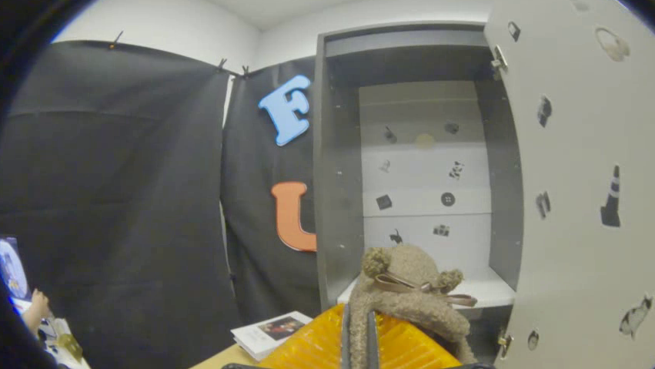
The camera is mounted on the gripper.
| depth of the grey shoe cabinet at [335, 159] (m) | 0.516 |
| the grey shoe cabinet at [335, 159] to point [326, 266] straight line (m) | 0.243 |
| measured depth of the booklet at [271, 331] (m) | 0.597 |
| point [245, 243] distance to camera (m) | 1.019 |
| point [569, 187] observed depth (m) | 0.179 |
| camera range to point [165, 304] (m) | 0.756 |
